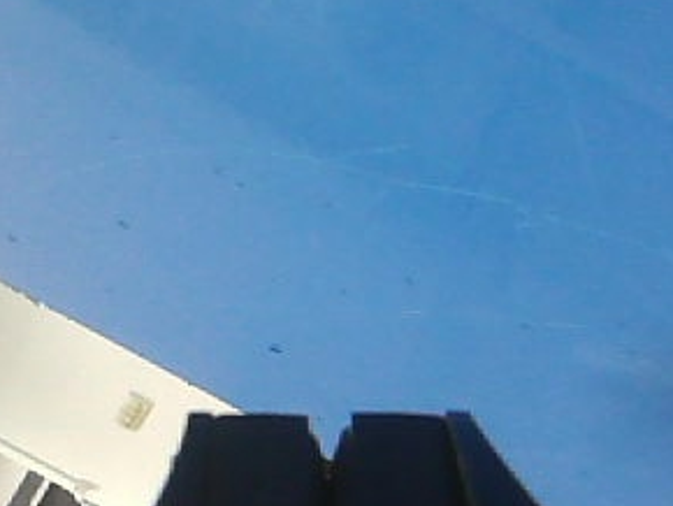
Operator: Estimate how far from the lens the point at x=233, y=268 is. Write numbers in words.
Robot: twenty-eight centimetres
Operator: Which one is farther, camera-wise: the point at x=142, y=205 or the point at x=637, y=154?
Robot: the point at x=142, y=205
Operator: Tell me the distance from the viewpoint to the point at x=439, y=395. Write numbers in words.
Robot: twenty-eight centimetres
